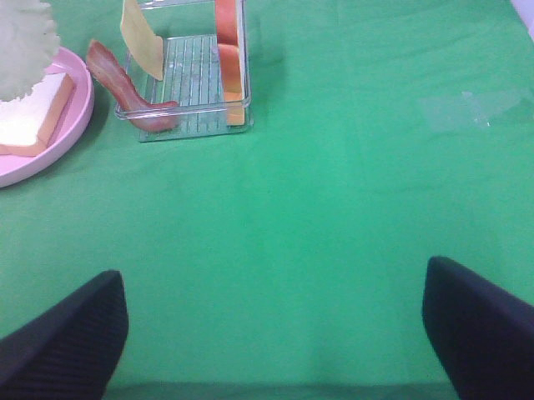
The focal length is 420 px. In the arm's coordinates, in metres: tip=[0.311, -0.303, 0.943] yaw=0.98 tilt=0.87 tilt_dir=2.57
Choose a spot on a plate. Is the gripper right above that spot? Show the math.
Plate: at (17, 168)
Going straight down, the gripper lands at: (271, 381)
Error right in the image: about -0.234 m
Error up in the image: about 0.182 m
Image right, in the arm's axes = (cos(yaw), sin(yaw)) = (cos(0.98), sin(0.98)) = (0.557, 0.830)
Image up, in the arm's axes = (-sin(yaw), cos(yaw)) = (-0.830, 0.557)
Move = error right * image right + error up * image up = -0.234 * (0.557, 0.830) + 0.182 * (-0.830, 0.557) = (-0.281, -0.093) m
Goal = tip + move = (0.311, -0.303) + (-0.281, -0.093) = (0.030, -0.396) m
Distance to move = sqrt((-0.281)^2 + (-0.093)^2) = 0.296 m
Lined up (within 0.02 m)? 0.296 >= 0.02, so no
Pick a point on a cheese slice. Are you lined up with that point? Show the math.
Cheese slice: at (30, 117)
Going straight down, the gripper lands at: (271, 381)
Error right in the image: about -0.239 m
Error up in the image: about 0.244 m
Image right, in the arm's axes = (cos(yaw), sin(yaw)) = (cos(0.98), sin(0.98)) = (0.557, 0.830)
Image up, in the arm's axes = (-sin(yaw), cos(yaw)) = (-0.830, 0.557)
Move = error right * image right + error up * image up = -0.239 * (0.557, 0.830) + 0.244 * (-0.830, 0.557) = (-0.336, -0.062) m
Goal = tip + move = (0.311, -0.303) + (-0.336, -0.062) = (-0.025, -0.365) m
Distance to move = sqrt((-0.336)^2 + (-0.062)^2) = 0.342 m
Lined up (within 0.02 m)? 0.342 >= 0.02, so no
